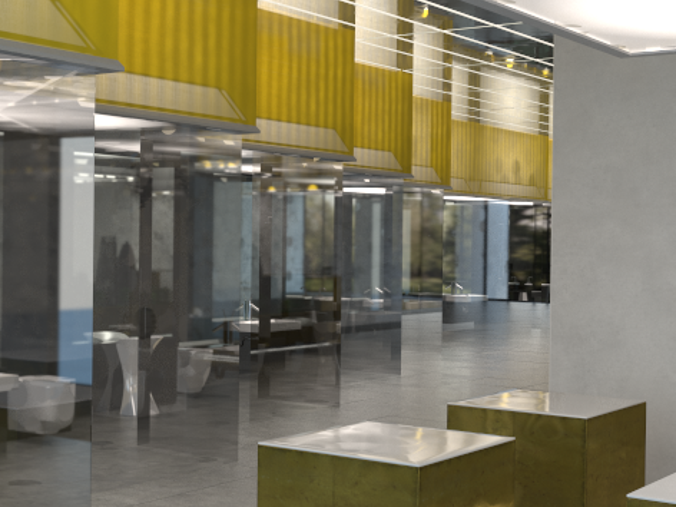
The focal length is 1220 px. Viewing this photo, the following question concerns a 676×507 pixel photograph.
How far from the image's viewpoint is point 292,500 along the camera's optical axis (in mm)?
8610

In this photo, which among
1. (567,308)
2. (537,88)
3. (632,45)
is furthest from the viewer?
(537,88)

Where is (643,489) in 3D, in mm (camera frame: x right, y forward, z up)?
(1782, 7582, -1401)

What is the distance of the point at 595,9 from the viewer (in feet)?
27.2

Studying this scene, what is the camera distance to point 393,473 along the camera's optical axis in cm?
819

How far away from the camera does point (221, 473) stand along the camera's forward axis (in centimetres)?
1355

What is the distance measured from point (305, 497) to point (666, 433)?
20.0 ft

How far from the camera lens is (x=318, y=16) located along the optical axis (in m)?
18.1

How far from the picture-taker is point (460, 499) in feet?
28.3

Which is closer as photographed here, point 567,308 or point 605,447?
point 605,447

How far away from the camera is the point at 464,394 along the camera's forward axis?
70.4 feet

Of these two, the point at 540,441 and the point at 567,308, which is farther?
the point at 567,308

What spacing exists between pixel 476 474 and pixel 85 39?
4.19 meters

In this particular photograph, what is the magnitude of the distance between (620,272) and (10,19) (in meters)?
7.83

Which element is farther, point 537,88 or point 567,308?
point 537,88

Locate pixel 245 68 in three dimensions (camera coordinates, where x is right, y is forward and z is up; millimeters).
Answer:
(-1084, 14155, 2153)

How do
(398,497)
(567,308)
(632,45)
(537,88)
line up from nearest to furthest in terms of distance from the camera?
(398,497)
(632,45)
(567,308)
(537,88)

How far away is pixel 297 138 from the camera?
707 inches

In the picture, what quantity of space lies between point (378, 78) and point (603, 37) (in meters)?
13.9

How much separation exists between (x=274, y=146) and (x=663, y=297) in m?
6.21

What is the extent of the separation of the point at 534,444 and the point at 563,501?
53 cm

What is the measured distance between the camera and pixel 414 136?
2775 cm

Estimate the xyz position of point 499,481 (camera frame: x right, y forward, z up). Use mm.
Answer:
(1140, 9163, -1667)
